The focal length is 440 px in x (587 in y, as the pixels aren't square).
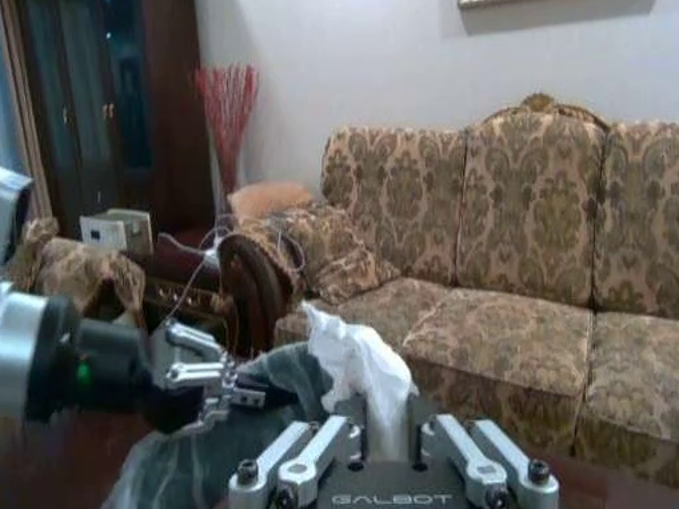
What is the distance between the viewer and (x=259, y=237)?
182.0 centimetres

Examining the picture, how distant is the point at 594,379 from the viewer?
1.184 m

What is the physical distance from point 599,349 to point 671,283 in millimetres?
389

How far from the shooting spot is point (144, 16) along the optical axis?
8.779 feet

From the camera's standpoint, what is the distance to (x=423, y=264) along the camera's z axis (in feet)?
6.476

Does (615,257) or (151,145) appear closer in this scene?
(615,257)

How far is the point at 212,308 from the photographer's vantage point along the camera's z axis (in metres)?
1.934

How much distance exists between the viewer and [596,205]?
161.9 centimetres

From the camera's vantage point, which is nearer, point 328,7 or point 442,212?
point 442,212

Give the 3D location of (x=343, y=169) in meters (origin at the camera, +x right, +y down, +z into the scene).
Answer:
(0.022, -0.319, 2.199)

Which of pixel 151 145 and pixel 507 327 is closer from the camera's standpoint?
pixel 507 327

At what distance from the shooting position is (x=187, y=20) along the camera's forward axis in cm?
291.0

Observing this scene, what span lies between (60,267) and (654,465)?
1.928 meters

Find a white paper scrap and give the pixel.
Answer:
(358,356)

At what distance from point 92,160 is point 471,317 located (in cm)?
288.9

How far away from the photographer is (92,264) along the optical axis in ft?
5.299

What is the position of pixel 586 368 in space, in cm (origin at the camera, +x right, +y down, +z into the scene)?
(72.8, 25.2, 123.9)

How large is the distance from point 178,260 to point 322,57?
1.177 meters
